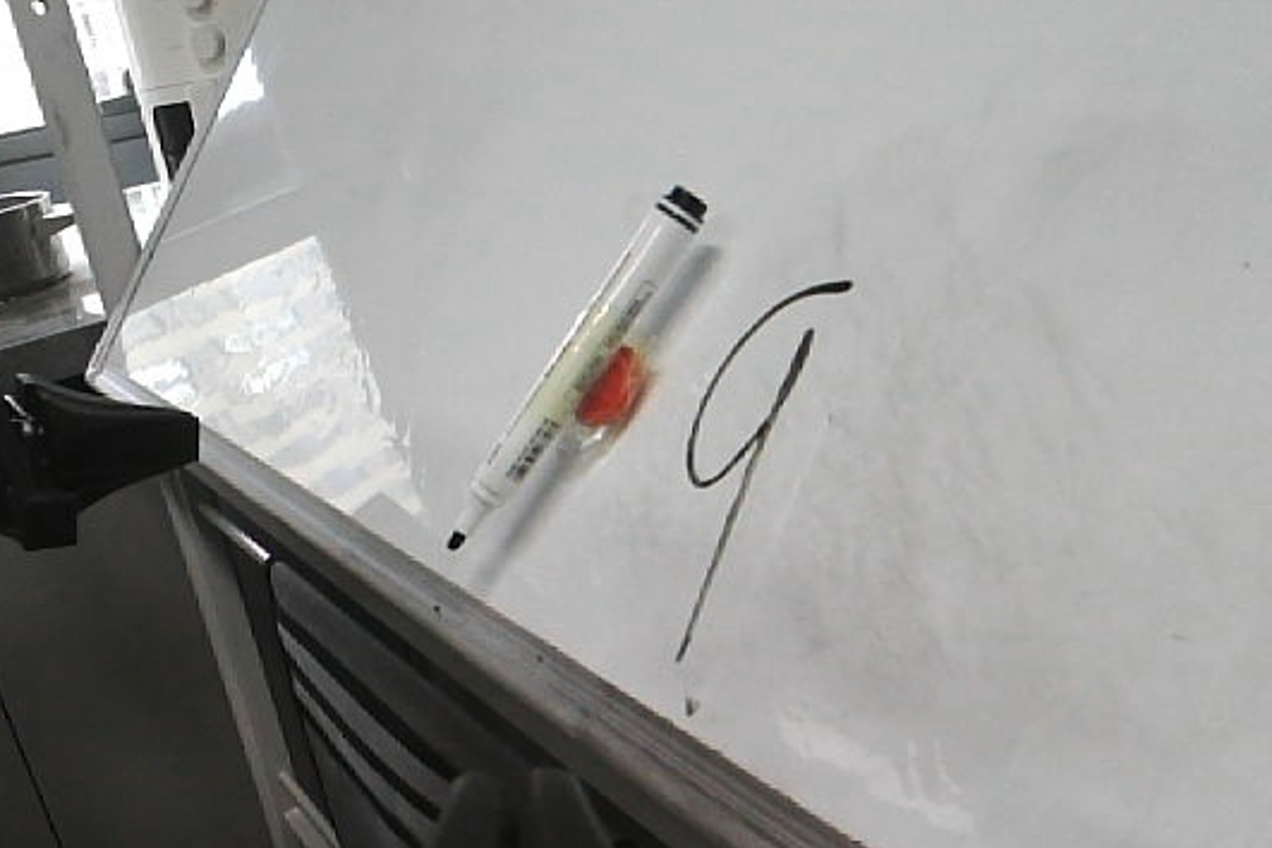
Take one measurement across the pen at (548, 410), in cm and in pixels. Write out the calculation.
True size ≈ 14.0 cm
Opposite edges: (457, 548), (692, 195)
Size in pixels = √((692 - 457)² + (548 - 195)²) = 424 px
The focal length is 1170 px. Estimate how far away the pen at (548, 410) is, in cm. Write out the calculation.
Distance = focal length · true size / size in pixels = 1170 · 14.0 / 424 = 38.6 cm
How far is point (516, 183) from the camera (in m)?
0.483
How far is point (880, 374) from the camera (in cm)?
31.0
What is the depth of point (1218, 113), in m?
0.263
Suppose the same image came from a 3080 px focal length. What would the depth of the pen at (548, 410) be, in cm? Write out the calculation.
Distance = focal length · true size / size in pixels = 3080 · 14.0 / 424 = 101.7 cm
